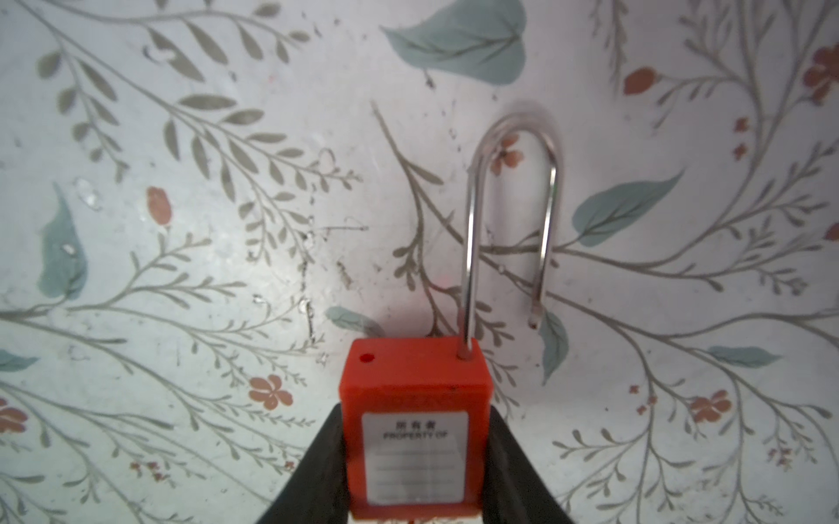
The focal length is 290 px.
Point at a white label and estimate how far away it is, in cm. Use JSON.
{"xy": [415, 444], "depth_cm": 7.5}
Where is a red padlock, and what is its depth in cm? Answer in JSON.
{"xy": [415, 384], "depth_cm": 7.1}
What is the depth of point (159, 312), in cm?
8.8
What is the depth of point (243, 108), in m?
0.072
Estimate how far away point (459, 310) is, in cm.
9.3
